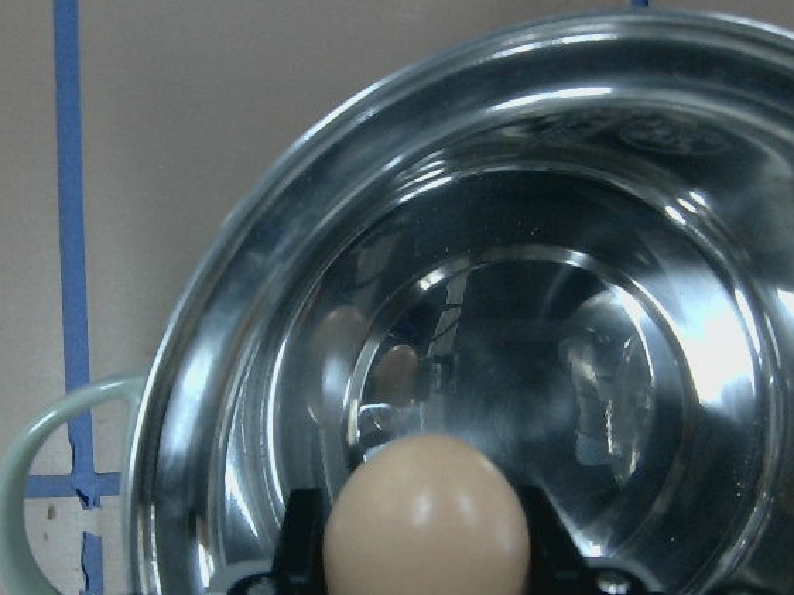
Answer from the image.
Q: Is the brown egg less than 9 mm from the gripper's fingertips? Answer yes or no.
A: no
